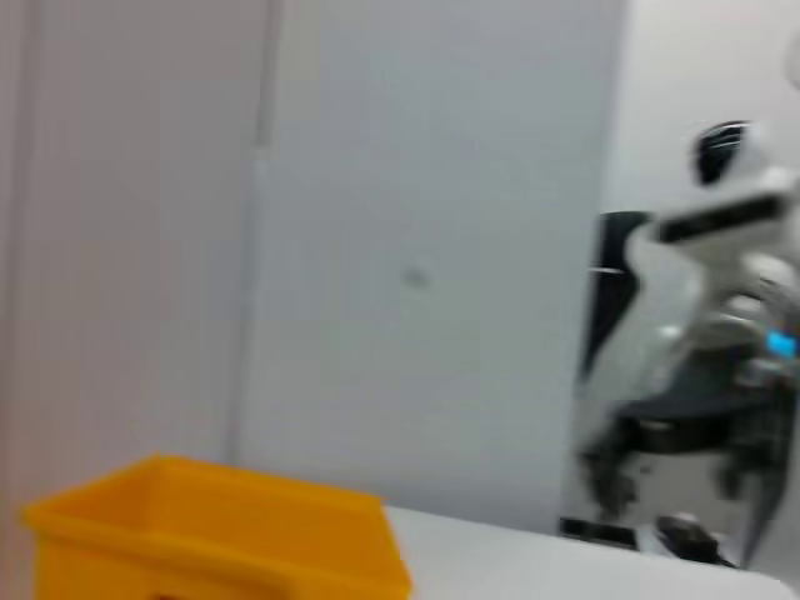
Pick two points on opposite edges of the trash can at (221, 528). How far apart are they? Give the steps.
Physical size: about 22.6 cm
Opposite edges: (33, 528), (389, 528)
Apparent size = 389 - 33 = 356 px
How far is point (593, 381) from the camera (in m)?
2.508
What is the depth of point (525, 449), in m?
0.892
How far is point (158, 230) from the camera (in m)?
0.683
